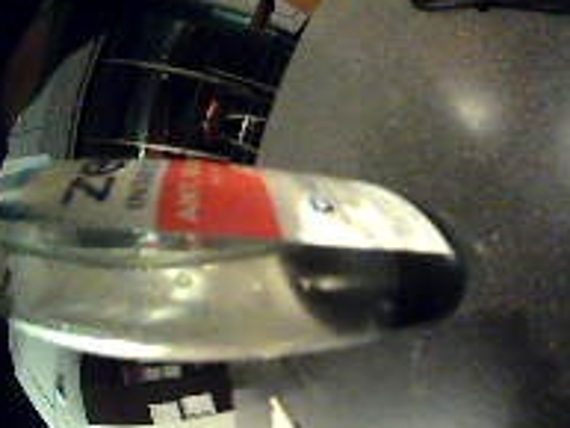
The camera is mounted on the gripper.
Pixel <364, 290> sits 8.2 cm from the camera.
The camera is separated from pixel <329, 323> by 7.9 cm.
A string stretched from pixel <364, 290> to pixel <314, 255> would measure 2.3 cm.
In this image, the depth of pixel <364, 305> is roughly 8.1 cm.
Measured in 3D, the distance from pixel <559, 240> to pixel <329, 323> is 11.7 cm.
In the real scene, pixel <338, 311> and pixel <364, 305> are separated by 1.1 cm, point to point.
Relative to the camera, pixel <314, 255> sits at a depth of 8.2 cm.
